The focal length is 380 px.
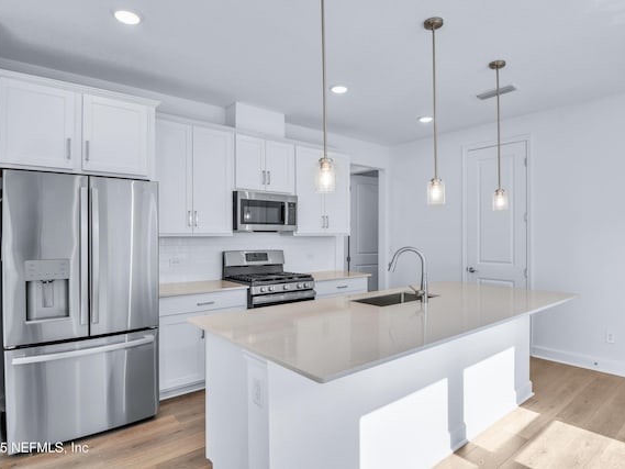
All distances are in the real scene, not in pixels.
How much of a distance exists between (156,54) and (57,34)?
1.98ft

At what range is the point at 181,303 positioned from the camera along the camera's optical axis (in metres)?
3.17

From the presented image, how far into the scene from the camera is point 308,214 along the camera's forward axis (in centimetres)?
436

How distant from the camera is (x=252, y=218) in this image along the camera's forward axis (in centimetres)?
382

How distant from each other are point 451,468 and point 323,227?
2789mm

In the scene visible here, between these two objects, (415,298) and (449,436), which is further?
(415,298)

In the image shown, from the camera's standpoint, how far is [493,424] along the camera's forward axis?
2712 millimetres

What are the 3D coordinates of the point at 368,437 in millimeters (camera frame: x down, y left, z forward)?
(945, -261, 1779)

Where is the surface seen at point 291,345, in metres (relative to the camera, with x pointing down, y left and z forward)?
(0.46, 0.09, 1.59)

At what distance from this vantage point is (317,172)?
85.7 inches

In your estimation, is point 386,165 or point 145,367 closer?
point 145,367

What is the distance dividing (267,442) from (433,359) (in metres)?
1.05

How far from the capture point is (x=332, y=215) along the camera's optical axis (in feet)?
15.1

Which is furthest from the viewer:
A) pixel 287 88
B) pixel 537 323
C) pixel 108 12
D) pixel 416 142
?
pixel 416 142

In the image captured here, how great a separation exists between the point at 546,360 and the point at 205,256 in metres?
3.74

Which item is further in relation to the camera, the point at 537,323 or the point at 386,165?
the point at 386,165

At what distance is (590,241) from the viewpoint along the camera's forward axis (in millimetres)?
3796

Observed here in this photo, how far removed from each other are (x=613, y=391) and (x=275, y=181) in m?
3.62

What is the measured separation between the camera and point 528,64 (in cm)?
297

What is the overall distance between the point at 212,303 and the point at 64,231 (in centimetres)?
127

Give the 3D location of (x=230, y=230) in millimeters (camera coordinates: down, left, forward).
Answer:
(-43, 800, 3744)

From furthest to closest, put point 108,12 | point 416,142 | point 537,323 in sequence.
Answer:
point 416,142 → point 537,323 → point 108,12

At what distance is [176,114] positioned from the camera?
3.69 meters
